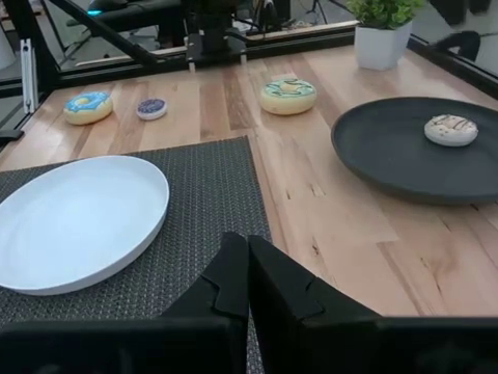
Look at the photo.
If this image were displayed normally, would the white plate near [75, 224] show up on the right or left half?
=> Left
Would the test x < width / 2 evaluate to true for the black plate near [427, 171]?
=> No
